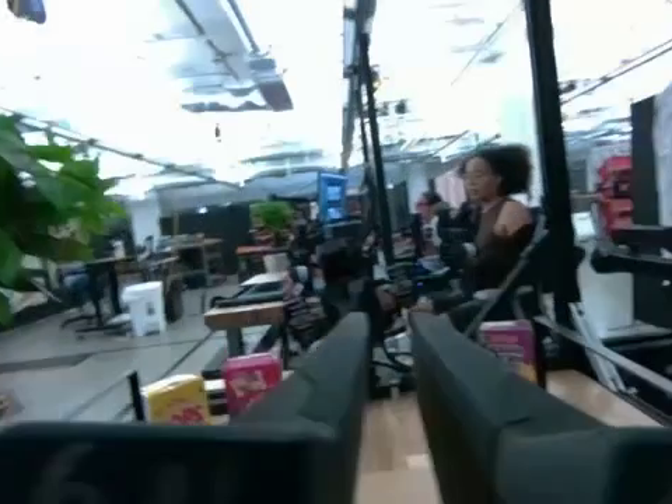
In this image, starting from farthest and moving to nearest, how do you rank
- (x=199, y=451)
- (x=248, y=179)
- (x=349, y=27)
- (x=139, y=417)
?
1. (x=248, y=179)
2. (x=349, y=27)
3. (x=139, y=417)
4. (x=199, y=451)

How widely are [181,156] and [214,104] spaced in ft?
2.320

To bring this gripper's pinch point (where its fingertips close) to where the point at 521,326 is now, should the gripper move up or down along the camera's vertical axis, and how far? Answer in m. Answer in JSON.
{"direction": "down", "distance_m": 0.084}

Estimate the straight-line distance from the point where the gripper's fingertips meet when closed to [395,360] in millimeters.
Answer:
716

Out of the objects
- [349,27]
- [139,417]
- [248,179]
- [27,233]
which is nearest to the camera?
[27,233]

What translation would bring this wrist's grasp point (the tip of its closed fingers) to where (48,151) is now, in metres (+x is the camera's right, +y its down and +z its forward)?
(-0.234, -0.096, 0.244)

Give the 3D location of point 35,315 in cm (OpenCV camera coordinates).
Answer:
(-391.3, 83.2, 600.5)

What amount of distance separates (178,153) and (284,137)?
1.186m

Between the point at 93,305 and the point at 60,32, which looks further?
the point at 93,305

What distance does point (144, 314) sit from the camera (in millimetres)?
5454

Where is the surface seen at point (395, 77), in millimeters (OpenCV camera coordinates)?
(585, -1707, 4428)

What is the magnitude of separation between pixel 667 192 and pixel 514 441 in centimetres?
348.2

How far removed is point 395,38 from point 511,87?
114.7 centimetres

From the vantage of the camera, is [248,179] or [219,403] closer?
[219,403]

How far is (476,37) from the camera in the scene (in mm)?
4029

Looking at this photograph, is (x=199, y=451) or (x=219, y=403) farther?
(x=219, y=403)

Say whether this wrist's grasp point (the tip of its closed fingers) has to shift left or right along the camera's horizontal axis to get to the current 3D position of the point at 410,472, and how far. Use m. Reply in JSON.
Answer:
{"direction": "right", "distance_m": 0.061}

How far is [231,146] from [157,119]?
2.707 feet

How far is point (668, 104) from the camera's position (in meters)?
2.680

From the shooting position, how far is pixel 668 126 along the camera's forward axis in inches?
106.02

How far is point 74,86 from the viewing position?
4.429 meters

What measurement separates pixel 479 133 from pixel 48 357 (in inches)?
198.11

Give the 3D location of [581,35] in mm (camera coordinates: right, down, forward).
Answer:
(2130, -1876, 3831)

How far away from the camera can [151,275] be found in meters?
5.434

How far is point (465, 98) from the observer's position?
4427 mm

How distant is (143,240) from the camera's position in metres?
5.346

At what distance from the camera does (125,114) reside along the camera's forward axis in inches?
197.25
